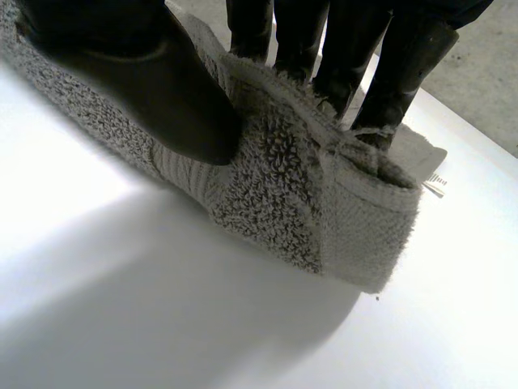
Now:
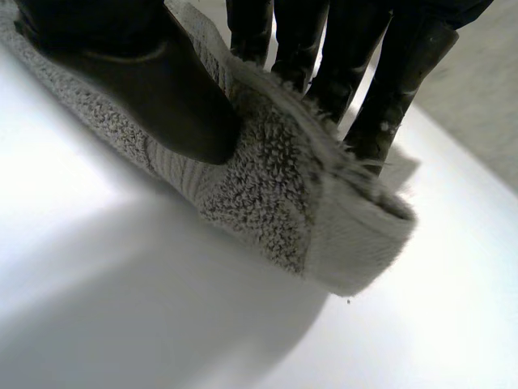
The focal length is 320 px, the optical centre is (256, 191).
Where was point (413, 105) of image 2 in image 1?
[429, 96]
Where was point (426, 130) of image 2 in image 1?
[446, 120]
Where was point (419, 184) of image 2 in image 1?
[447, 173]
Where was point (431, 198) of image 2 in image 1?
[460, 187]
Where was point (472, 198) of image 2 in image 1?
[501, 185]
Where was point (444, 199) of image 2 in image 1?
[474, 188]
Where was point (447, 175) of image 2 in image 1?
[472, 164]
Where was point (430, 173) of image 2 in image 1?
[456, 162]
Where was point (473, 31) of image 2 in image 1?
[490, 16]
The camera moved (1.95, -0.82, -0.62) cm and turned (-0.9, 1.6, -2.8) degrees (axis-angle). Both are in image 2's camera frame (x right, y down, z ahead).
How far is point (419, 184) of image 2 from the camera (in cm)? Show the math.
Match in image 1: (447, 173)
Lens distortion: small
Without the rotation = (447, 173) rotated by (0.9, -1.6, 2.8) degrees = (436, 177)
Parallax in x = 436 - 419 = 17 px
Pixels from centre = 436 - 256 = 180 px
Depth = (focal length * move right - pixels from centre * move ahead) / parallax = (320 * 1.95 - 180 * (-0.62)) / 17 = (624 - (-111.6)) / 17 = 735.6 / 17 = 43.3 cm
